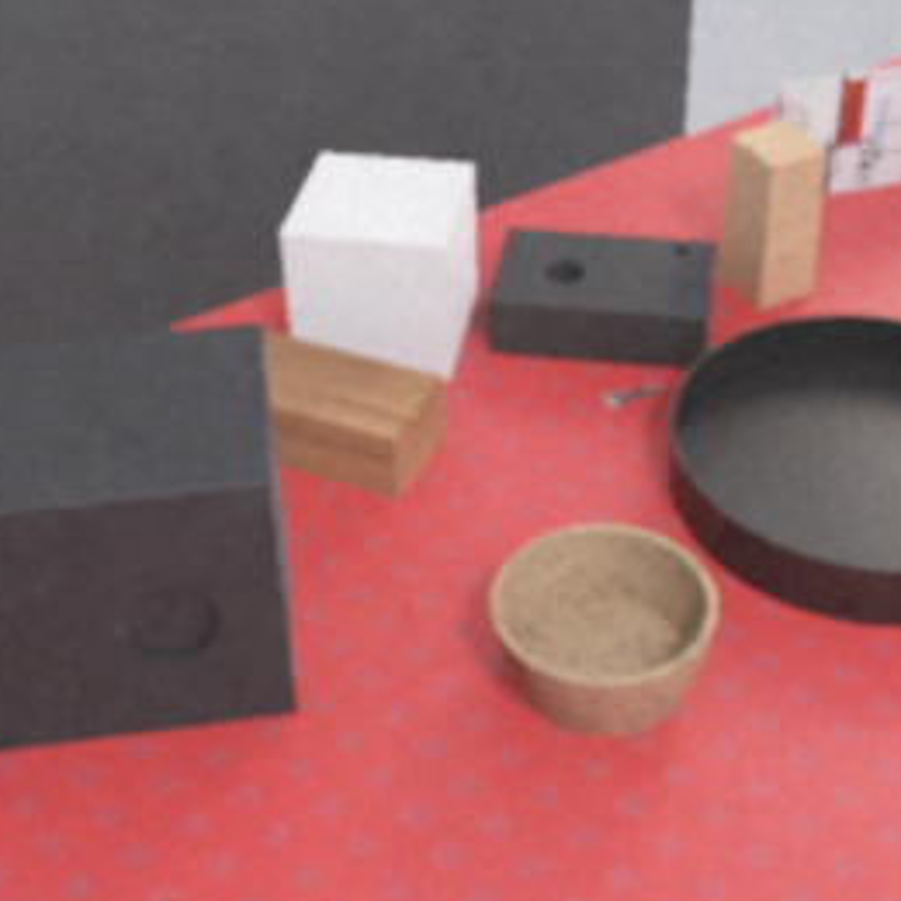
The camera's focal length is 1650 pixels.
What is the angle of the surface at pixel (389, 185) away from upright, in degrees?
approx. 90 deg
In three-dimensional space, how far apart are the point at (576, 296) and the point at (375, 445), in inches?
approx. 3 inches
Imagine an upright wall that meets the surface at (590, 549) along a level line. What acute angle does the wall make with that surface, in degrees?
approx. 12 deg
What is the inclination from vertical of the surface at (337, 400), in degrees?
approx. 90 deg
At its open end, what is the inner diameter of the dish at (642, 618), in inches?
approx. 2 inches
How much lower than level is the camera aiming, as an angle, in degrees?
approx. 39 deg
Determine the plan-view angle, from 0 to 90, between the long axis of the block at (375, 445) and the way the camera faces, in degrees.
approx. 63 deg
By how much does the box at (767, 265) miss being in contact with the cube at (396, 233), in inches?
approx. 3 inches
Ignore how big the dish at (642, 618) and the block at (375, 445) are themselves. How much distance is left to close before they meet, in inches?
approx. 2 inches
